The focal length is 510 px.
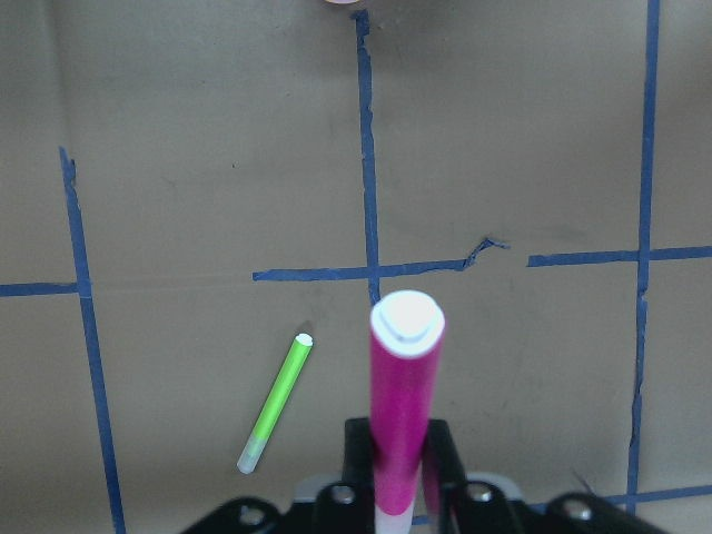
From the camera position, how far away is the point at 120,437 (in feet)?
1.460

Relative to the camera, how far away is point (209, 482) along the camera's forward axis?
45.7cm

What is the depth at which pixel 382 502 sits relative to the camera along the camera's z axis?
0.161 meters

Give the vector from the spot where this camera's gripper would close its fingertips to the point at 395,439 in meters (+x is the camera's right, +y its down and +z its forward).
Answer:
(-0.002, -0.014, -0.024)

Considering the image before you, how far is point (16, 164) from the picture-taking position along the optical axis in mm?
403

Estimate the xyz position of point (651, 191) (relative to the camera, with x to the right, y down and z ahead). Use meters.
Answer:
(0.249, -0.062, 0.443)

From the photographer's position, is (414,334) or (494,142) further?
(494,142)

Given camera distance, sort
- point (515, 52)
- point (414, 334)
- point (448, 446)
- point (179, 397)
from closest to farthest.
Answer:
point (414, 334) < point (448, 446) < point (515, 52) < point (179, 397)

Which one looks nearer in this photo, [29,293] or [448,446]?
[448,446]

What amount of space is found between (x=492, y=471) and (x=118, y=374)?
1.128 feet

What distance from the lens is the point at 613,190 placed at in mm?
440

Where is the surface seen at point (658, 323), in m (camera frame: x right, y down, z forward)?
(0.267, 0.053, 0.463)

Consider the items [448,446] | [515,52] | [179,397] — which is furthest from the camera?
[179,397]

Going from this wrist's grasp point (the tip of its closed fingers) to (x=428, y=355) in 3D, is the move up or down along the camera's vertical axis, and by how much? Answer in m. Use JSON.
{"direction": "up", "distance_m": 0.041}

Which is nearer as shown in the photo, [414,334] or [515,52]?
[414,334]

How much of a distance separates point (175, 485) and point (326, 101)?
0.357 meters

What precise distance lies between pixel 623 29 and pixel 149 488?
562 mm

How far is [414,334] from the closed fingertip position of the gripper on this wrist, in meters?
0.070

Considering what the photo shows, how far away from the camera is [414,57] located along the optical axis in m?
0.411

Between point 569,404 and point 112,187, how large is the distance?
0.436 metres

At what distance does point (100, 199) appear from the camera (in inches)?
16.22

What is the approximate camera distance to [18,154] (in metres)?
0.402

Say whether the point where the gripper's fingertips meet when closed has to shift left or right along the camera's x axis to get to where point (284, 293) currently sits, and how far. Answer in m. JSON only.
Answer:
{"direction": "left", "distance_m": 0.077}

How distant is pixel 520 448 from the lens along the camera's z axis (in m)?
0.474

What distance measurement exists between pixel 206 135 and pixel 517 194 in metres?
0.261

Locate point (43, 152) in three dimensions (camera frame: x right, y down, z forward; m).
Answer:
(-0.251, -0.088, 0.403)

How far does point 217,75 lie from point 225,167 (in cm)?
7.1
